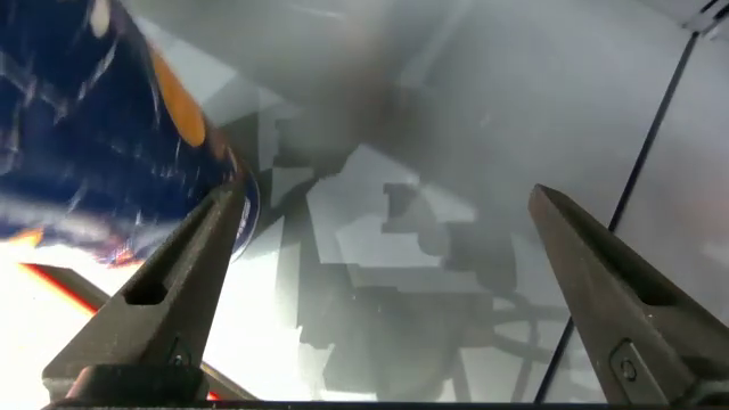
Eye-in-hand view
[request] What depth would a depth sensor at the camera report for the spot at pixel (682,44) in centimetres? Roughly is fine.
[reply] Depth: 23 cm.
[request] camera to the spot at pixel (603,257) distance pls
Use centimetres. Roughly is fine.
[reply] The depth is 9 cm.
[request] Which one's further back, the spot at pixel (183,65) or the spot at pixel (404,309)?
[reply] Looks like the spot at pixel (183,65).
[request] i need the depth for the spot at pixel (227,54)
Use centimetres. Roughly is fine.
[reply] Looks like 21 cm.
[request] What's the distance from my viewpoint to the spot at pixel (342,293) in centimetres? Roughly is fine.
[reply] 17 cm.
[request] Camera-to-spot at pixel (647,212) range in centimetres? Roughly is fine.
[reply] About 20 cm.
